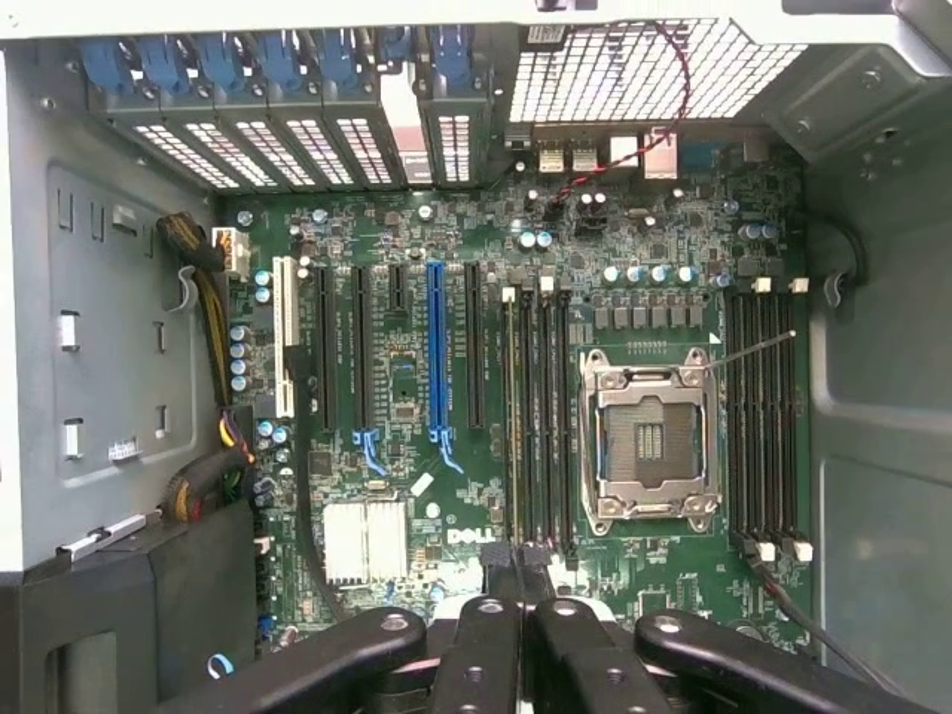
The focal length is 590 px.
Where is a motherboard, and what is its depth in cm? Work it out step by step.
Position in the image: (524, 375)
Edge pixels: (254, 413), (806, 394)
Span in the image = √((806 − 254)² + (413 − 394)²) = 552 px
True span ≈ 30.7 cm
Depth = focal length × true span ÷ span in the image = 590 × 30.7 ÷ 552 = 32.8 cm
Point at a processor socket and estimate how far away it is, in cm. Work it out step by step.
Position in the image: (646, 417)
Edge pixels: (646, 366), (650, 518)
Span in the image = √((650 − 646)² + (518 − 366)²) = 152 px
True span ≈ 8.3 cm
Depth = focal length × true span ÷ span in the image = 590 × 8.3 ÷ 152 = 32.2 cm
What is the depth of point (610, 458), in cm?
32.4
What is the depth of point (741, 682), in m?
0.086
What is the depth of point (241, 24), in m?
0.176
